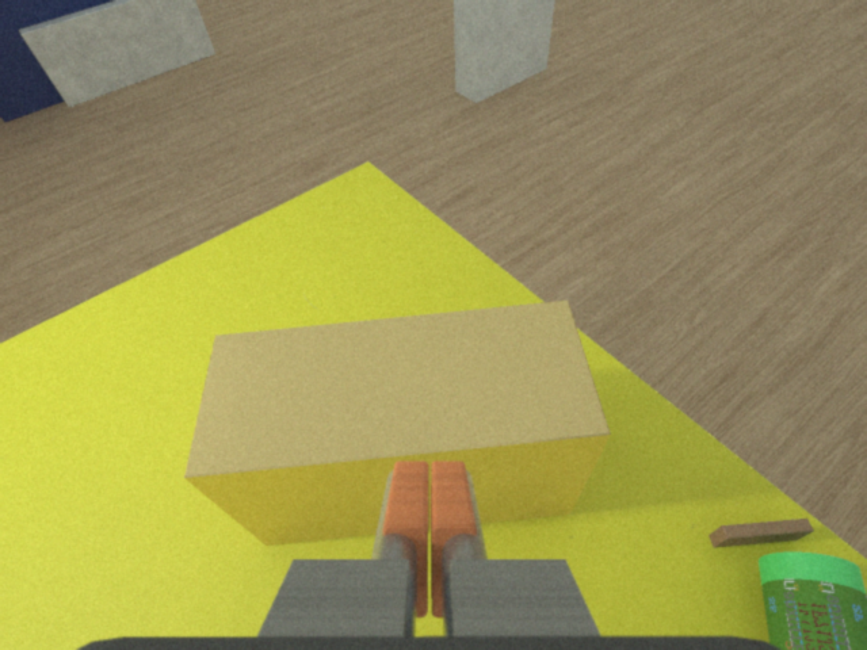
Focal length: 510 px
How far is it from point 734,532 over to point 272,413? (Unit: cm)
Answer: Around 29.9 cm.
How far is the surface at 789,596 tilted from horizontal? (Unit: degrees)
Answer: Around 55 deg.
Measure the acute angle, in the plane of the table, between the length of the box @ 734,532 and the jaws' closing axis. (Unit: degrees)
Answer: Around 4 deg.
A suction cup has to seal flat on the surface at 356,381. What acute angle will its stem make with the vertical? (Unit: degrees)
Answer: Around 0 deg.
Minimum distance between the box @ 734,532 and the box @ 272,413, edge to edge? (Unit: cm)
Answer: Around 9.3 cm.
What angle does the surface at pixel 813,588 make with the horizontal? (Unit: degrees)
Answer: Around 26 deg.
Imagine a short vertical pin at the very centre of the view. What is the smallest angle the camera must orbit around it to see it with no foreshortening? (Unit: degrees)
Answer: Around 53 deg.
